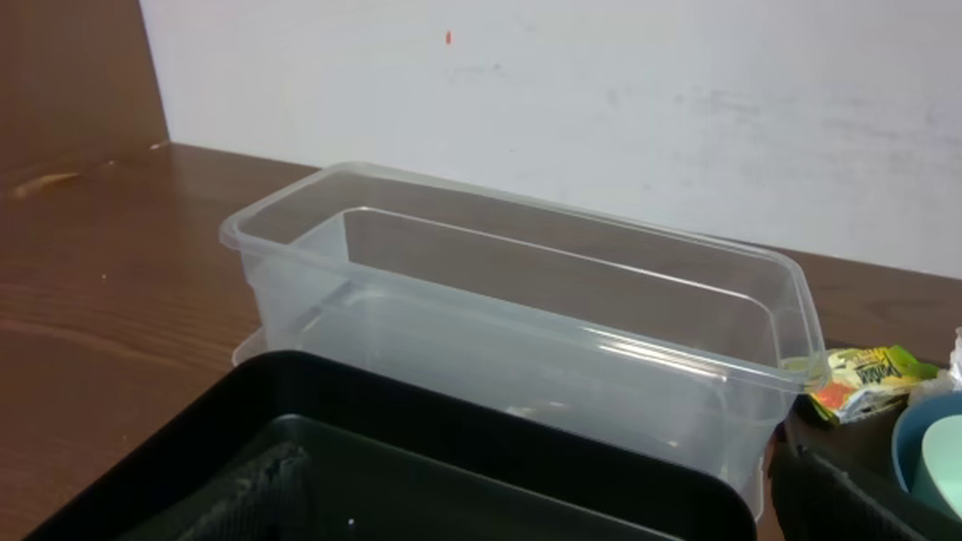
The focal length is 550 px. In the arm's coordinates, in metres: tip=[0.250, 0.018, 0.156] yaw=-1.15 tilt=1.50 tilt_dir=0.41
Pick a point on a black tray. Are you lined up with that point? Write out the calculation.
Black tray: at (453, 491)
Spot straight below the gripper: below the image
Gap right in the image: about -0.021 m
Gap up in the image: about 0.124 m
Image right, in the arm's axes = (cos(yaw), sin(yaw)) = (cos(-1.15), sin(-1.15)) = (0.408, -0.913)
Image up, in the arm's axes = (-sin(yaw), cos(yaw)) = (0.913, 0.408)
Move = gap right * image right + gap up * image up = -0.021 * (0.408, -0.913) + 0.124 * (0.913, 0.408) = (0.105, 0.070) m
New position = tip + move = (0.250, 0.018) + (0.105, 0.070) = (0.355, 0.088) m
Length of the move = sqrt(0.105^2 + 0.070^2) = 0.126 m
Lined up (within 0.02 m)? 0.126 >= 0.02, so no
